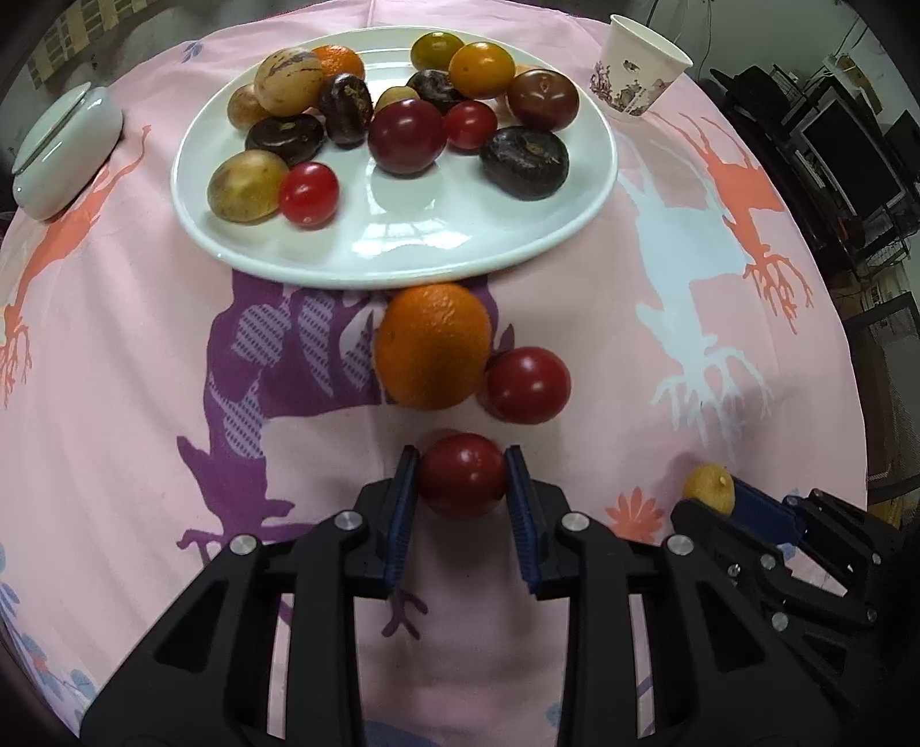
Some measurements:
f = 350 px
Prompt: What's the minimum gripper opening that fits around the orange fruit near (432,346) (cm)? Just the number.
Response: 3.9

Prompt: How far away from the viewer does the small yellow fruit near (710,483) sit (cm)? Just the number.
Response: 11.4

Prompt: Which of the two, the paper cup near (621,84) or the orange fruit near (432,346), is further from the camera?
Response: paper cup

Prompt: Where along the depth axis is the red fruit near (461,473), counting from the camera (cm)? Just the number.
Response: 10.4

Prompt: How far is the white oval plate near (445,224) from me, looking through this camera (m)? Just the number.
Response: 0.157

